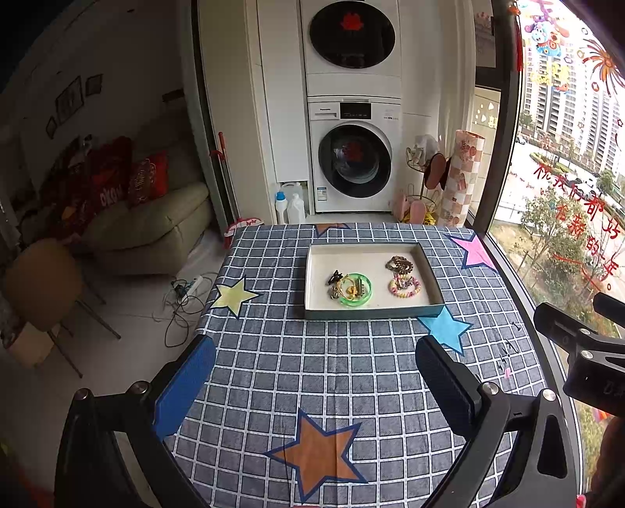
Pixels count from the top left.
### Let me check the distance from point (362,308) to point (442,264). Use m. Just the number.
0.287

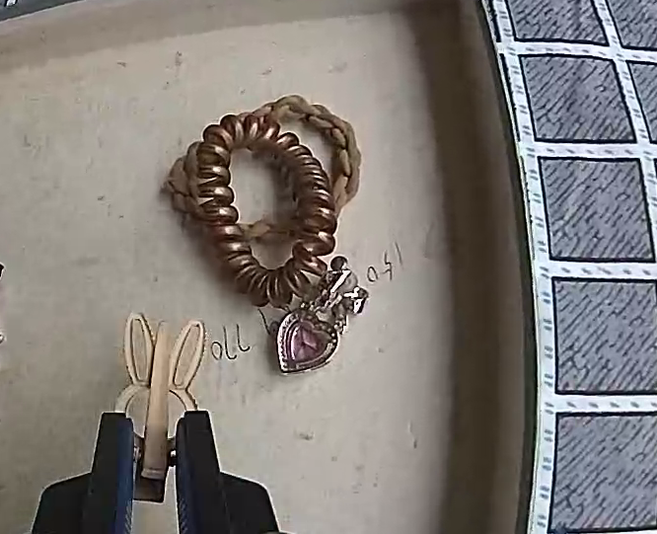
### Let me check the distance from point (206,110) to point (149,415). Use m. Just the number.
0.116

